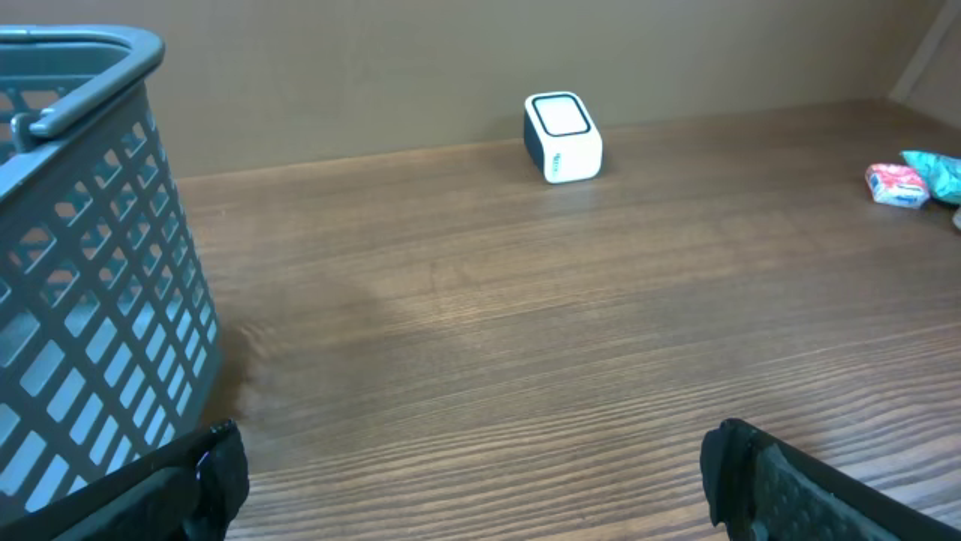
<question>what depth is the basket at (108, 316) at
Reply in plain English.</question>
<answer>Seen from the camera, the basket at (108, 316) lies at a depth of 277 millimetres.</answer>
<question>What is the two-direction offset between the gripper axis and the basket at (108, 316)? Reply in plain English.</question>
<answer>To line the gripper up with the basket at (108, 316) in its own frame, it should move 215 millimetres left and 73 millimetres down.</answer>
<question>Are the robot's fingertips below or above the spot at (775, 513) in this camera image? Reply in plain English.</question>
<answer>In the camera image, the robot's fingertips are above the spot at (775, 513).</answer>
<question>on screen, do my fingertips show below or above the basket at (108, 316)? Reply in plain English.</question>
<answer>In the photo, the fingertips are below the basket at (108, 316).</answer>
